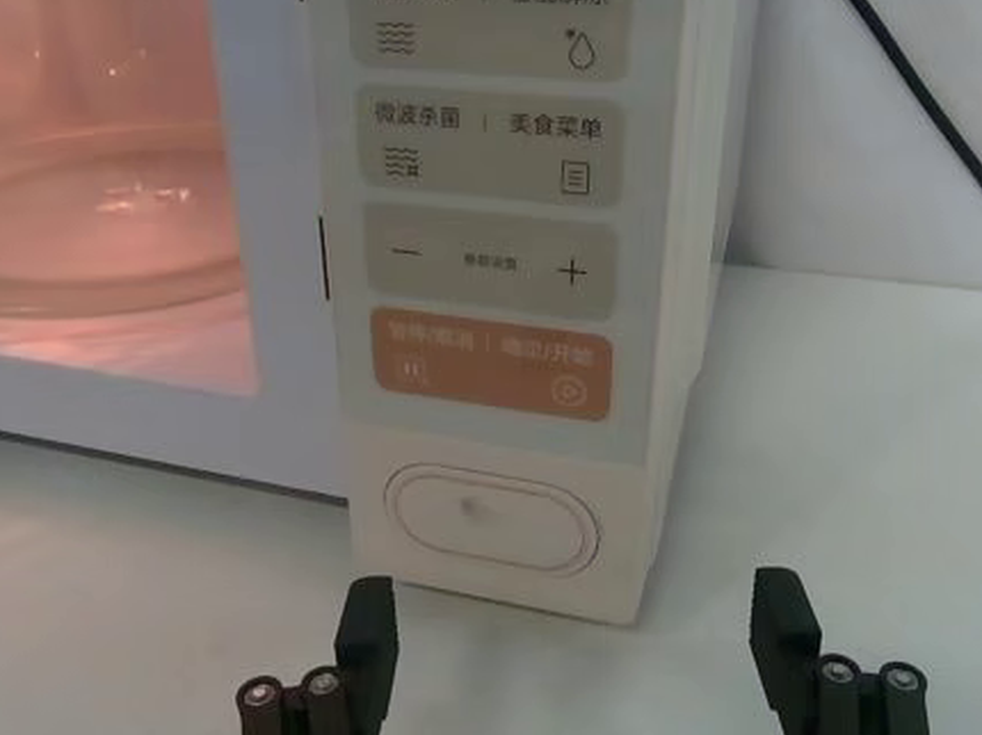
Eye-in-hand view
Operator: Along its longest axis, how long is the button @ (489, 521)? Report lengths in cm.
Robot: 5.7
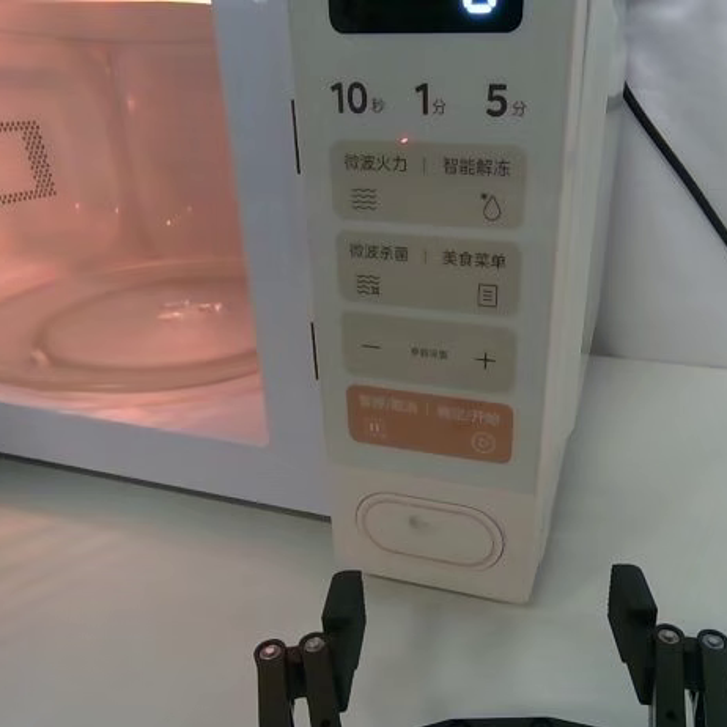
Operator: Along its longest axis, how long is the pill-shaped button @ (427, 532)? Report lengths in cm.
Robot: 5.7
